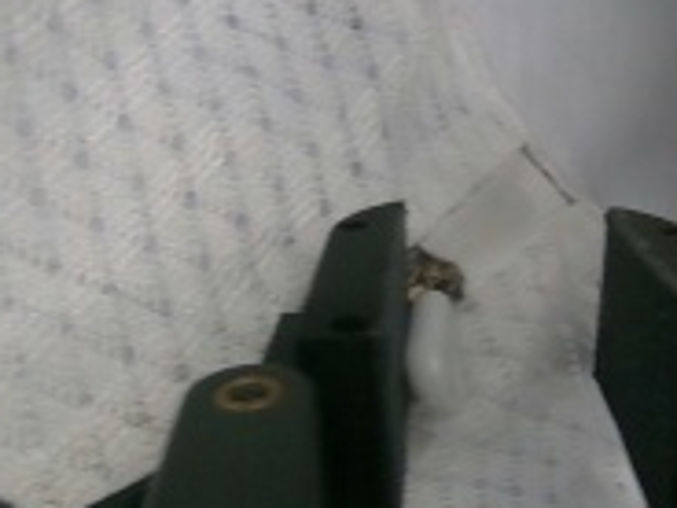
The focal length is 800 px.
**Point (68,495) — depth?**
9.6 cm.

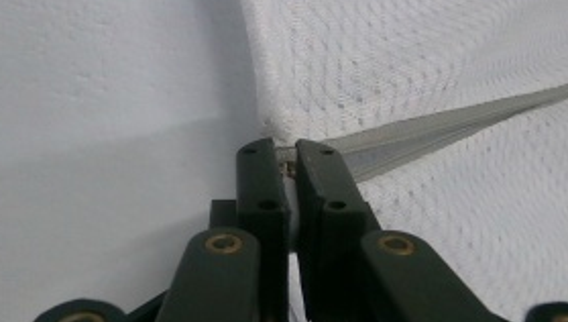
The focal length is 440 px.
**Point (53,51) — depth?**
11.4 cm.

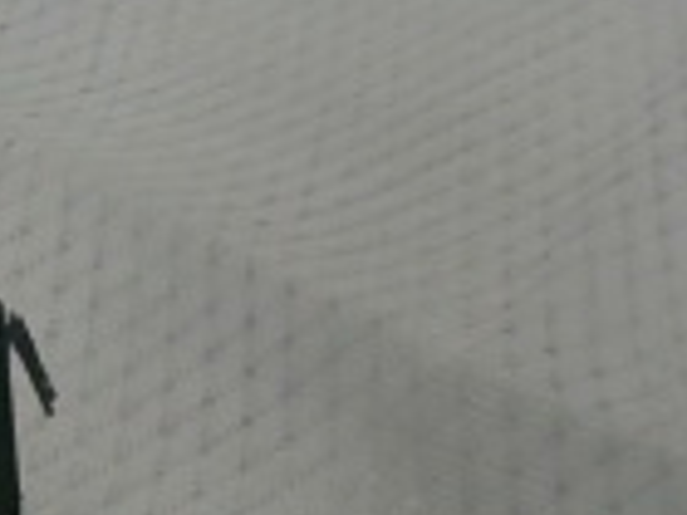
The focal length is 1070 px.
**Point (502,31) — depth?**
21.2 cm.

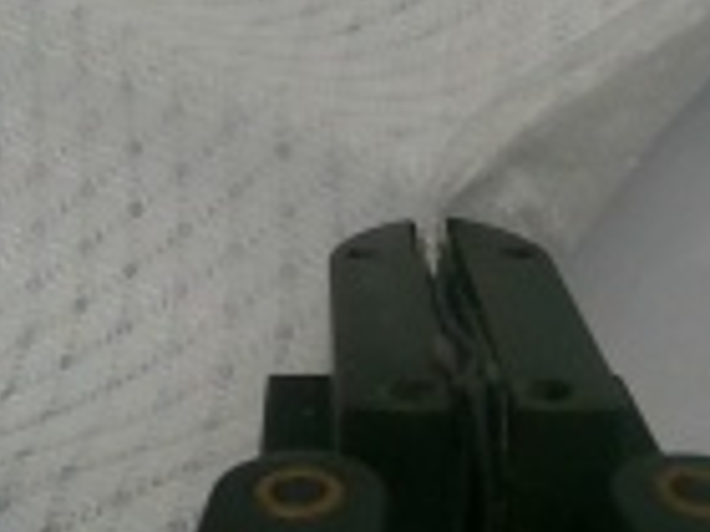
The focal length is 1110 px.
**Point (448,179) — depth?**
12.4 cm.

